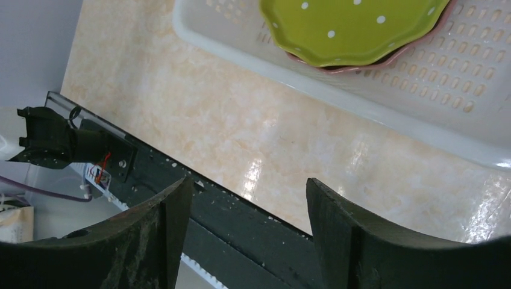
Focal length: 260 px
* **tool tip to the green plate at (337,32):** 20.3 cm
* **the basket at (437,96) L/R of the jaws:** right
